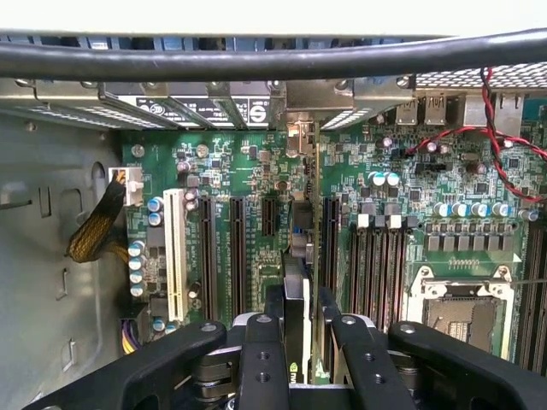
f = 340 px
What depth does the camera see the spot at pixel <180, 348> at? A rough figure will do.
0.09 m
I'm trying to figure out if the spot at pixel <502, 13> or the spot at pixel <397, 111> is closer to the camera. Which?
The spot at pixel <502, 13>
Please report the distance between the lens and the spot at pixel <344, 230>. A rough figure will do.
0.23 m
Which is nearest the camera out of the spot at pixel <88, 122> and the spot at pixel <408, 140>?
The spot at pixel <88, 122>
